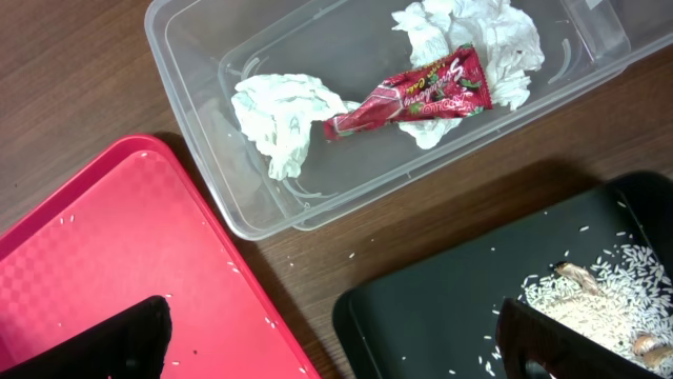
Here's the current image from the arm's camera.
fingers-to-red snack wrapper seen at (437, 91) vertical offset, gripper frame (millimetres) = 29 up
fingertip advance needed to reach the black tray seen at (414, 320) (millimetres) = 152
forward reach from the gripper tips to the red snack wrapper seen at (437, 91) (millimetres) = 207
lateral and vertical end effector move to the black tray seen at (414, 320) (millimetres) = 70 right, then 158 down
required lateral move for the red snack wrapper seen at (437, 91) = right
